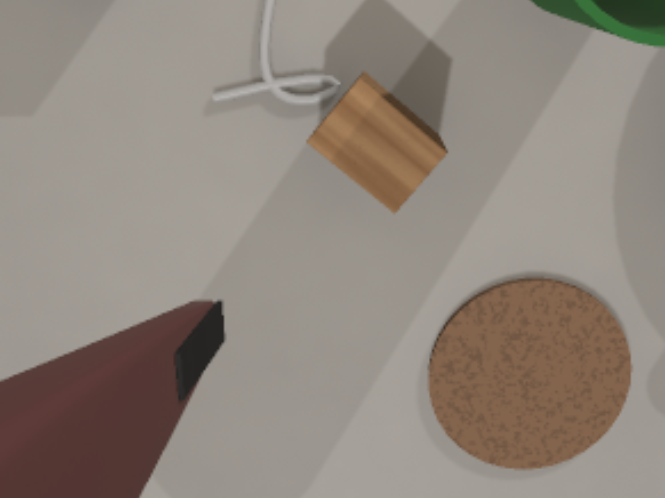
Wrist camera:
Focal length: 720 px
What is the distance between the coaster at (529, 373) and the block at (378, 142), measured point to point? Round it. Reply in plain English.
That's roughly 13 cm.

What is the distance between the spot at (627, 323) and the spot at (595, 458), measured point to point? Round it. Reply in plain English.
That's roughly 7 cm.

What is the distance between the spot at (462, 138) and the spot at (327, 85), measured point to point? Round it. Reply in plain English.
That's roughly 6 cm.

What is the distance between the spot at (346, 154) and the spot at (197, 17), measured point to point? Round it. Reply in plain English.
That's roughly 8 cm.

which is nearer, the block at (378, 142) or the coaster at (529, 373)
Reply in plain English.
That's the block.

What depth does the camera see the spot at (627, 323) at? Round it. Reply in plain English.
I'd say 30 cm.

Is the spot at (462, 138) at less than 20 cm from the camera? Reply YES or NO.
NO

